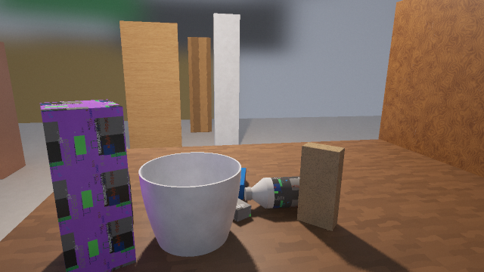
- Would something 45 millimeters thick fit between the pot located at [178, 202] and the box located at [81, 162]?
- no
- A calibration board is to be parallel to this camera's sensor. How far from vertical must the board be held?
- 14 deg
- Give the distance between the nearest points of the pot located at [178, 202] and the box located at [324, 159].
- 128 millimeters
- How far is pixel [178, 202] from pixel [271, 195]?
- 246 millimeters
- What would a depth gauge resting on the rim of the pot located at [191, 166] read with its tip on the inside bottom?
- 134 millimeters
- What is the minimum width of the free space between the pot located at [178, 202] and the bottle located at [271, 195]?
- 60 millimeters
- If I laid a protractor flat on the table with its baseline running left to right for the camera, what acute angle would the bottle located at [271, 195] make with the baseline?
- 8 deg
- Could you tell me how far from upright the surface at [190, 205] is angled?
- 5 deg
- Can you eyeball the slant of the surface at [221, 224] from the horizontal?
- 78 deg
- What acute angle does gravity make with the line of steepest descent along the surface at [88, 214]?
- 0 deg
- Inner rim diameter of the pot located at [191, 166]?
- 176 millimeters
